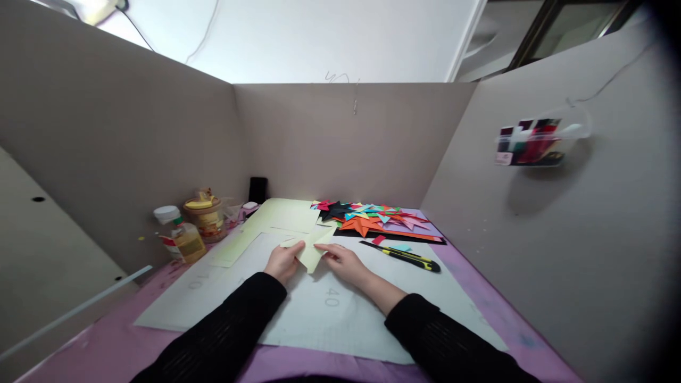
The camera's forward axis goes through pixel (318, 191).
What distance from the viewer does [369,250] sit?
488 millimetres

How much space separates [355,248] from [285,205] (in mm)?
377

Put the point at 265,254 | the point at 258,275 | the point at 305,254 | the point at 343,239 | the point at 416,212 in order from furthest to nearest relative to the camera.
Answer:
the point at 416,212 > the point at 343,239 > the point at 265,254 > the point at 305,254 > the point at 258,275

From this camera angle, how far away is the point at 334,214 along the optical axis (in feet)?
2.14

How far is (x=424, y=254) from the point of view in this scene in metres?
0.48

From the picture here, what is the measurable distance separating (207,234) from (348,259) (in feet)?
1.34

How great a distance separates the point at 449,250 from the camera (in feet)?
1.71

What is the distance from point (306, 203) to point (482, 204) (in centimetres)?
57.2

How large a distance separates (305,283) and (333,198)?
0.48 m

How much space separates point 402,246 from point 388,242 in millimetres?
42

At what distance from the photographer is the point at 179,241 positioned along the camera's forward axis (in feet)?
1.29

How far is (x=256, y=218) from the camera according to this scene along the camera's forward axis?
2.091ft

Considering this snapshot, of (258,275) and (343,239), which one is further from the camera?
(343,239)

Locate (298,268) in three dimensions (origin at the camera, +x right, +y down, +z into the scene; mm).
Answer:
(-49, 247, 404)

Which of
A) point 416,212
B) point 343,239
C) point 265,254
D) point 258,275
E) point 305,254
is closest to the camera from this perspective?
point 258,275

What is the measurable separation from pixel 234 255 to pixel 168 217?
0.21 m

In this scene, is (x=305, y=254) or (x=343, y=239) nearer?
(x=305, y=254)

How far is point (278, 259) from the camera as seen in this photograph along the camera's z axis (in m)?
0.37

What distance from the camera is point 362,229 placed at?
1.854 feet

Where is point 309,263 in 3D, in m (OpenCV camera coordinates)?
(-0.022, 0.223, 0.389)

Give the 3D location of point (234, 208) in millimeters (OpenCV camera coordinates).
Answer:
(-308, 83, 610)

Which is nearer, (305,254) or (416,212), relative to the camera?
(305,254)

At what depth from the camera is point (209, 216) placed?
458 mm
